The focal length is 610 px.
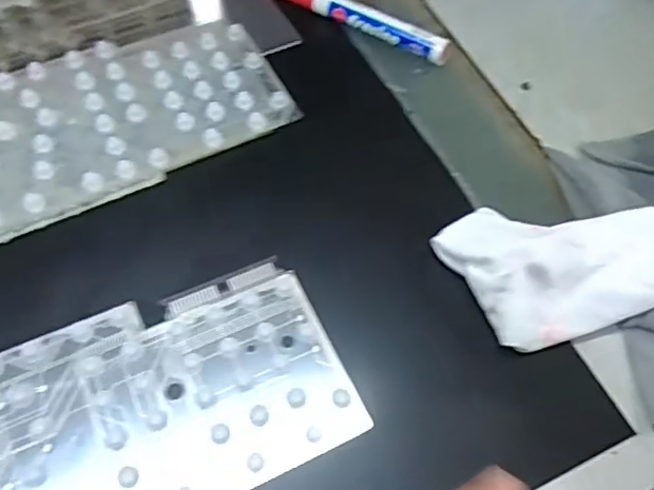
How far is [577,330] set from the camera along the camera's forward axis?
0.298 m

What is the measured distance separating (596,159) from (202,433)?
0.905 ft

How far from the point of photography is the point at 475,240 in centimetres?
31.0

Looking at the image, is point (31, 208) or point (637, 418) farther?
point (31, 208)

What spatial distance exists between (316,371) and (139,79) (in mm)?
223

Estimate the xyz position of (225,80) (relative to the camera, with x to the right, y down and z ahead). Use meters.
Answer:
(-0.064, -0.103, 0.395)

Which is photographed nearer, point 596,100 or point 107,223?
point 107,223

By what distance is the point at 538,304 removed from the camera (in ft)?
0.961

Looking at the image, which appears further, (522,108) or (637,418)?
(522,108)

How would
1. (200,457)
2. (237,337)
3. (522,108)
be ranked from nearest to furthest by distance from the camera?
(200,457), (237,337), (522,108)

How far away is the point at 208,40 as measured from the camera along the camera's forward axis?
0.413 m

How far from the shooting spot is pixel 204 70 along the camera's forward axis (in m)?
0.400

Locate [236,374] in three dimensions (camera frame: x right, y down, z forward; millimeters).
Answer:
(-43, 63, 294)

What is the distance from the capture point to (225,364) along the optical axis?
29.7 centimetres

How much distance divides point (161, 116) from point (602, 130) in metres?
0.275

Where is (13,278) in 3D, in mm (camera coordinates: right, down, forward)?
(-168, 19, 339)

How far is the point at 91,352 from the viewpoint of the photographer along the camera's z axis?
303mm

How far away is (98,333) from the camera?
30.8 centimetres

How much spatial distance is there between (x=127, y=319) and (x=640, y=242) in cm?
26.4

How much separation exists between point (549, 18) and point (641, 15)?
0.075m

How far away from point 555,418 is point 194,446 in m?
0.171

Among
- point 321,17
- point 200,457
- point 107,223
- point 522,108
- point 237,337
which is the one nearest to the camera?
point 200,457

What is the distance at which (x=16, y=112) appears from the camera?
0.381 meters
